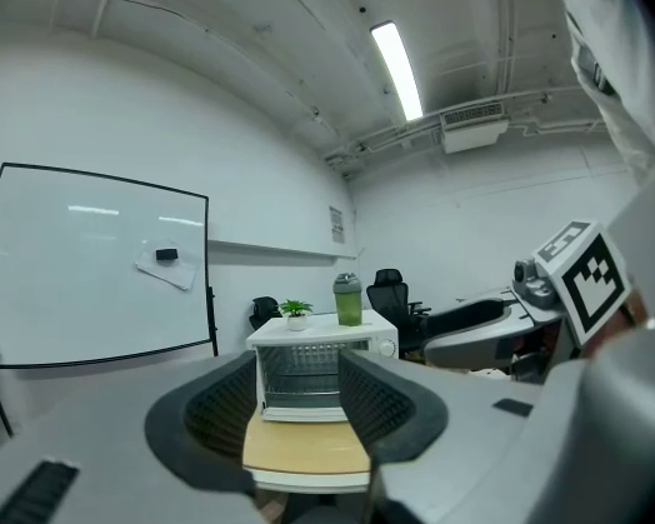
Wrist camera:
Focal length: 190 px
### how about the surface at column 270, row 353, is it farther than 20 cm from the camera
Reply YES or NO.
YES

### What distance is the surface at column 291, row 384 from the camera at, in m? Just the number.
0.648

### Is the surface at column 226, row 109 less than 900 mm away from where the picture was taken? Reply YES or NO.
NO

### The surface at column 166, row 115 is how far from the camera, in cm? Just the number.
86.7

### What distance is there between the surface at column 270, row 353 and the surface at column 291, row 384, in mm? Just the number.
173

